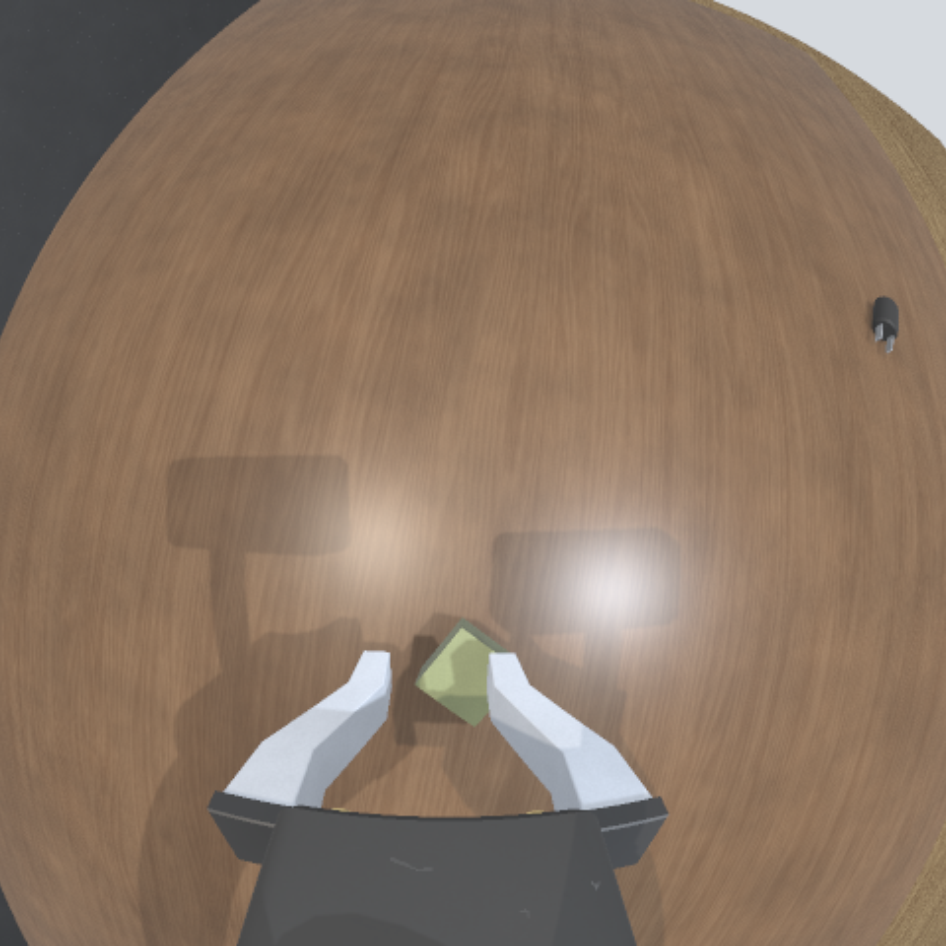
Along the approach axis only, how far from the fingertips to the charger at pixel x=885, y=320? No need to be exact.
8 cm.
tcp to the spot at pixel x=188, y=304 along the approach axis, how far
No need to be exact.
12 cm.
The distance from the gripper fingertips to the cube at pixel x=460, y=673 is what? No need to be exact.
2 cm.
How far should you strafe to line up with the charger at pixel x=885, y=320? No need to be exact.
Right by 30 cm.
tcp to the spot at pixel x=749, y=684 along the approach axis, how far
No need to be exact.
2 cm.
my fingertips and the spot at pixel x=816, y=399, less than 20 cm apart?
No.
